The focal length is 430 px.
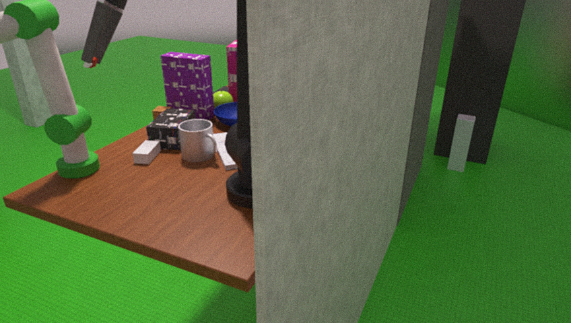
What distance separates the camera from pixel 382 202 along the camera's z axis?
1738 mm

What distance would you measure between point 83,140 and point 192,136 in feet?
0.883

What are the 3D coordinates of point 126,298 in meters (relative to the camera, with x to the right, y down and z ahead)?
(-0.695, 0.598, 1.882)

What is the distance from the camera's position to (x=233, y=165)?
1.141 meters

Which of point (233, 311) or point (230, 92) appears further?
point (233, 311)

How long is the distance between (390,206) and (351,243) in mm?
709

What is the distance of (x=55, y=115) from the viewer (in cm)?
102.3

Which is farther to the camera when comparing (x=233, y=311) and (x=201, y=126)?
(x=233, y=311)

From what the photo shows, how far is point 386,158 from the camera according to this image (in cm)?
161.3

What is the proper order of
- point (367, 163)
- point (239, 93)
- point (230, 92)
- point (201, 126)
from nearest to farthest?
point (239, 93) < point (201, 126) < point (367, 163) < point (230, 92)

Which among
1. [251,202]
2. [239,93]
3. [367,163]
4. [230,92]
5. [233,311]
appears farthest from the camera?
[233,311]

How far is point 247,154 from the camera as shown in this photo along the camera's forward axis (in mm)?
908

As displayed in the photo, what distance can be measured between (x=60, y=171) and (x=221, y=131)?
475mm

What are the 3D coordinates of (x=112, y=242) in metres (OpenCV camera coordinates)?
(-0.358, 0.168, 0.894)

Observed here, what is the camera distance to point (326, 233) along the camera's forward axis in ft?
3.390

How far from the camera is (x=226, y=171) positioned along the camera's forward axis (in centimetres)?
112.8

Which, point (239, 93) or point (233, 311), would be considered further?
point (233, 311)

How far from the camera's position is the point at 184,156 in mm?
1180

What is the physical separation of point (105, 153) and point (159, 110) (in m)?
0.252

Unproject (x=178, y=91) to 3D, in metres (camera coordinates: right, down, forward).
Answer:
(-0.352, -0.230, 1.423)

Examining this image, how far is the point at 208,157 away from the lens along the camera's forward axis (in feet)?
3.894

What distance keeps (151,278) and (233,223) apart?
125.7 cm

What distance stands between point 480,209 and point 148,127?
2.051 m
